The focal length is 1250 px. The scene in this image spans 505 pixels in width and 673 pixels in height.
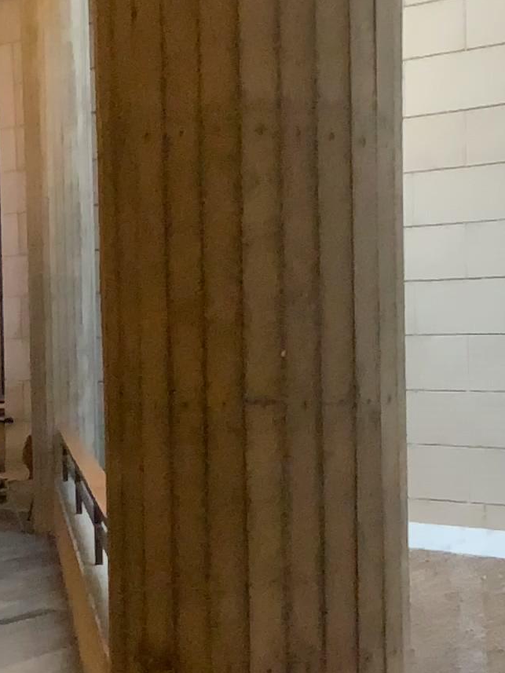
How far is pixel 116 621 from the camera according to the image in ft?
6.89

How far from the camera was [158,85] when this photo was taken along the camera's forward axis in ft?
6.68

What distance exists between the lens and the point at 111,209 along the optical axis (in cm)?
210

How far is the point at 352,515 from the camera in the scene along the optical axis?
2.04 metres

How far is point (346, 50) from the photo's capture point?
2018mm

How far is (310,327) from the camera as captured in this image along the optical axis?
2.00m

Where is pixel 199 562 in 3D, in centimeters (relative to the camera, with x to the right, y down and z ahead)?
(-9, 36, 201)

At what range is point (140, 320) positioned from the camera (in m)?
2.06

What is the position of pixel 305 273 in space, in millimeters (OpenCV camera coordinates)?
(84, -99, 1996)

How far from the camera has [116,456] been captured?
2.11 meters

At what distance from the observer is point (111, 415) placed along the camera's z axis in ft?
7.01

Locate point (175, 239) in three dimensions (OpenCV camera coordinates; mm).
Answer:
(-124, -157, 2024)
